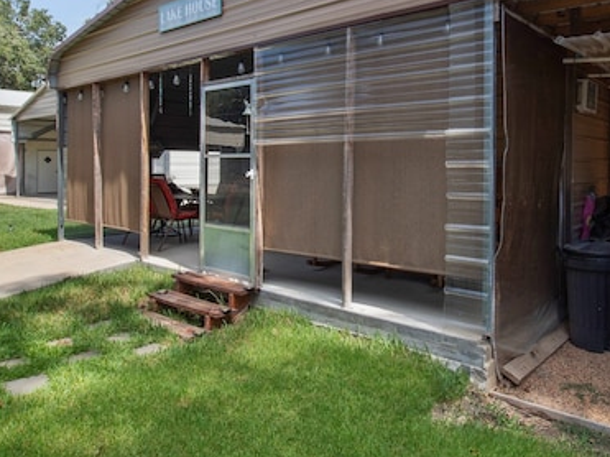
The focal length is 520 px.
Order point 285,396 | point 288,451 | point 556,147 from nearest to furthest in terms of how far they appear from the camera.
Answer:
point 288,451 → point 285,396 → point 556,147

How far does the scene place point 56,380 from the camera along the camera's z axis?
12.2 ft

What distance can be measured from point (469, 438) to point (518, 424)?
0.43 m

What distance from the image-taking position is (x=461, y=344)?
357 cm

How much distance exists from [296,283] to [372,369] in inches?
75.7

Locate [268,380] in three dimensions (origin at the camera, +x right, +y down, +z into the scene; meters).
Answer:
(-0.23, 1.00, 3.58)

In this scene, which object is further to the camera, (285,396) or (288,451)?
(285,396)

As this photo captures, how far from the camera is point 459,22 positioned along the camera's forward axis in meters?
3.44

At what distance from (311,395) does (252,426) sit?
481mm

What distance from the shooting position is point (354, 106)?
4175mm

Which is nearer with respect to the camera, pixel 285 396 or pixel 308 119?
pixel 285 396

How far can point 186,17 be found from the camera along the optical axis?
577cm

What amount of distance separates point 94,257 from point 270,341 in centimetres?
412

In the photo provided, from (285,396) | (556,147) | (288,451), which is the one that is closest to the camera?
(288,451)

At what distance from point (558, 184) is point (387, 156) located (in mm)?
1659

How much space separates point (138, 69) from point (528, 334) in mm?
5473

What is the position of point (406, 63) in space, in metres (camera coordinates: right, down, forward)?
(0.78, -1.26, 3.80)

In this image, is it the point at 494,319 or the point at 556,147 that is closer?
the point at 494,319

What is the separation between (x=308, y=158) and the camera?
4.66 metres

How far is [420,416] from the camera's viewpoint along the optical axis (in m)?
3.04

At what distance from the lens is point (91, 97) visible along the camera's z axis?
7.92 meters

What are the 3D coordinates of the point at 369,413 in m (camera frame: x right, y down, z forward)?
(0.38, 1.07, 3.07)

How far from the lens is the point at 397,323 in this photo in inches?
158
